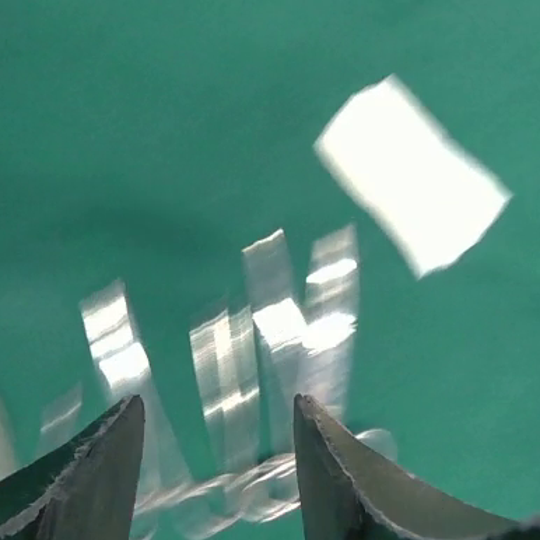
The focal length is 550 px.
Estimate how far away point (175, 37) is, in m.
0.17
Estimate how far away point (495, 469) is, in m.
0.28
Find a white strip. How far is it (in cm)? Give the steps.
Pixel: (388, 153)
Opposite edges: (369, 213), (447, 137)
Size in the image = √((447 - 369)² + (213 - 137)²) = 109 px
Real size ≈ 4.1 cm
Depth = focal length · real size / size in the image = 550 · 4.1 / 109 = 20.7 cm
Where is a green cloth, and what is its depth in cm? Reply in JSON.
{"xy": [18, 140], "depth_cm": 17.3}
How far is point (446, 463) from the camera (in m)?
0.27
